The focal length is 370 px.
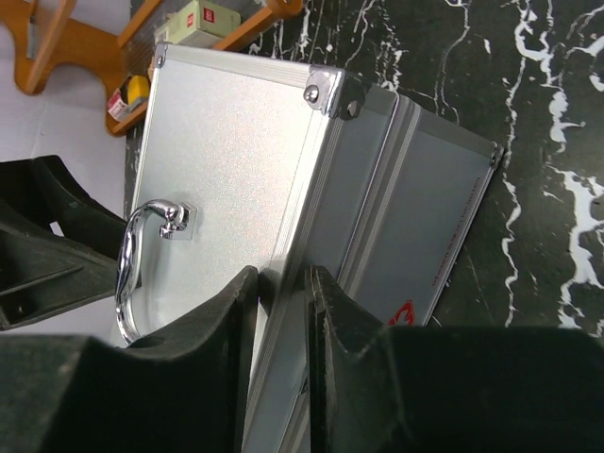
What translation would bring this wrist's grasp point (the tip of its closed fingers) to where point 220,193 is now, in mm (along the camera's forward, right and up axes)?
(18, -29, 33)

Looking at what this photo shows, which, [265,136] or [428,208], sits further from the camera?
[428,208]

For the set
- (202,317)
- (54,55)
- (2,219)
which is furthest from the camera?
(54,55)

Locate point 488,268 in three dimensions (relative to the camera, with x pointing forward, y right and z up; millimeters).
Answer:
(238, 120, -25)

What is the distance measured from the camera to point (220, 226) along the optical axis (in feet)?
0.549

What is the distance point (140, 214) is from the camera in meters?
0.198

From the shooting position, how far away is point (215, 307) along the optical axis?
0.096 m

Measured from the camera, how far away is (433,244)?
0.214m

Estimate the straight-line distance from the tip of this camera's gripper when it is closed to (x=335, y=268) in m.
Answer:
0.024

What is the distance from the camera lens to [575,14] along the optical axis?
20.6 centimetres

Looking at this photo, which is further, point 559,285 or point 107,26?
point 107,26

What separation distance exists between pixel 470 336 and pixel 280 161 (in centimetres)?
11.4

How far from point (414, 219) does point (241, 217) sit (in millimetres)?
88

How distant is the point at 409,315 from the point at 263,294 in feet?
0.399

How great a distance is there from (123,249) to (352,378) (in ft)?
0.628

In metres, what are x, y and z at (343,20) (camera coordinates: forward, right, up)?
(0.322, 0.036, 0.183)

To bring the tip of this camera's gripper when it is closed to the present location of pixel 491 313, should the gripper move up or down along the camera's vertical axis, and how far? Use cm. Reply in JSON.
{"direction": "down", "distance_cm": 3.7}

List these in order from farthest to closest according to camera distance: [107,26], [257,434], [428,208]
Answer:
[107,26] > [428,208] > [257,434]

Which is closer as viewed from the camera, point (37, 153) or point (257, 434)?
point (257, 434)

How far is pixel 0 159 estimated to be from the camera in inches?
23.30

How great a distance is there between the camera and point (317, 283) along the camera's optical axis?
0.118 m

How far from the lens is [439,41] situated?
26.1 centimetres

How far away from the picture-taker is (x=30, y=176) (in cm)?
26.7

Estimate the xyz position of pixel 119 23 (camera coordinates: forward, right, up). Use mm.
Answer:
(684, -342, 385)

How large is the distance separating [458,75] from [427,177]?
11.7 centimetres

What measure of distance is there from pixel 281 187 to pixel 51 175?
218 millimetres

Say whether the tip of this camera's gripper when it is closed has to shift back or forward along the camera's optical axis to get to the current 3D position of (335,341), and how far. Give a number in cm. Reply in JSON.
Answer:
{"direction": "back", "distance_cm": 7.9}
